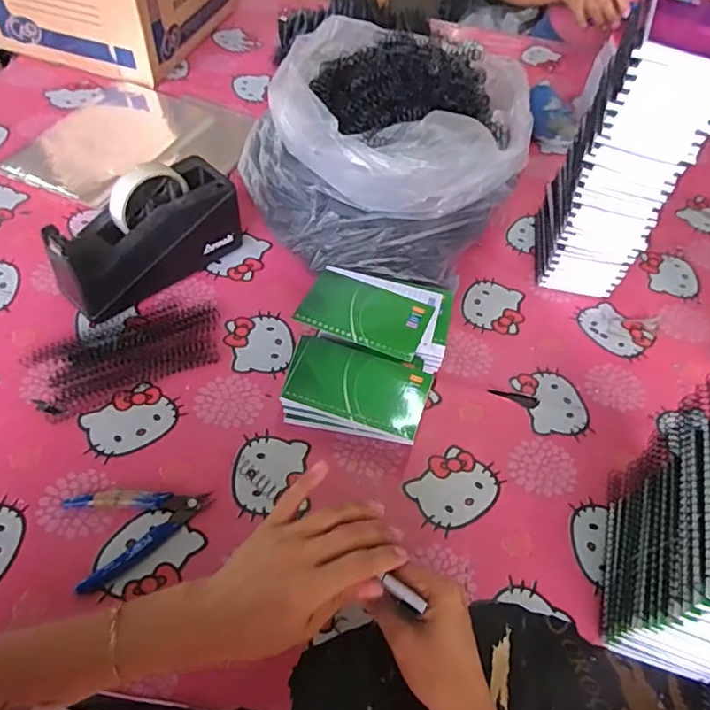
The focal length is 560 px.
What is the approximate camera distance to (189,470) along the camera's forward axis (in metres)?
0.52

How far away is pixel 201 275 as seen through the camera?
676mm

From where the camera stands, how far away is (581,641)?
44.9cm

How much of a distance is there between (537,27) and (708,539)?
1.31 m

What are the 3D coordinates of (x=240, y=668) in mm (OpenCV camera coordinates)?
(-88, 244, 420)

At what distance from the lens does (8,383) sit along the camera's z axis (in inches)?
22.35

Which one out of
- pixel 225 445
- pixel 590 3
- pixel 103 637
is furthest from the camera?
pixel 590 3

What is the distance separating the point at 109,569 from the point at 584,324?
1.866 ft

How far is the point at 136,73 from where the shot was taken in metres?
0.92

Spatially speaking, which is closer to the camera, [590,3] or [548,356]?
[548,356]

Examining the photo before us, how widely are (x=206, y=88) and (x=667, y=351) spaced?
32.13 inches

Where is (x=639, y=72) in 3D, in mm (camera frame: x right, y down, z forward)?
(246, -242, 493)

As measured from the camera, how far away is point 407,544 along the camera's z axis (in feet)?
1.60

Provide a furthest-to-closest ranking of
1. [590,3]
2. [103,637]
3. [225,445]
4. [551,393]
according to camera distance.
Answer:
[590,3] > [551,393] > [225,445] > [103,637]

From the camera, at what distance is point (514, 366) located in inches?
24.59

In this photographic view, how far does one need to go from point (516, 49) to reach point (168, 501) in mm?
1072

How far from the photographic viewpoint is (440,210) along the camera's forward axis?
2.065 feet

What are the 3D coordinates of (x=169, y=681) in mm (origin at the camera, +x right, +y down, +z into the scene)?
(-141, 249, 413)

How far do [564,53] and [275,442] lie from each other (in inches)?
38.33

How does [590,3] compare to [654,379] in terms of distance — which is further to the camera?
[590,3]

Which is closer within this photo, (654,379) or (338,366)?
(338,366)

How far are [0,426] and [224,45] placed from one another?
803mm

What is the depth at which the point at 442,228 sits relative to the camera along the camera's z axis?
658 millimetres
